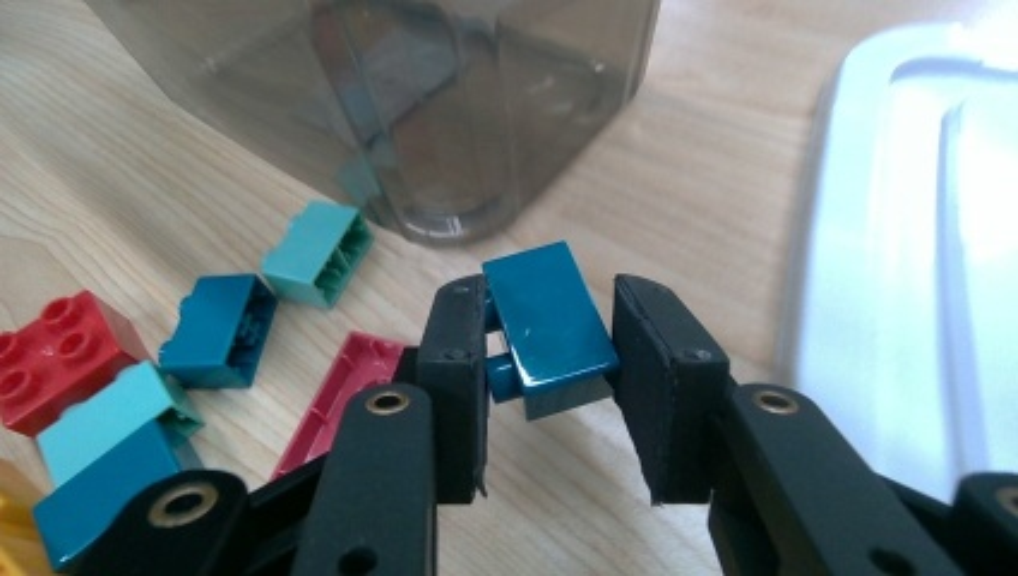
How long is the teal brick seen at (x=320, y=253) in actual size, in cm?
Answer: 4
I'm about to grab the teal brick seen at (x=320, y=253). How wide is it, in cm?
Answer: 2
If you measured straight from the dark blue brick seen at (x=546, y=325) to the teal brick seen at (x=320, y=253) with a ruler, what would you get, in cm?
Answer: 9
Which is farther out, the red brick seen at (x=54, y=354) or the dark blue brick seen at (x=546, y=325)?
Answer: red brick
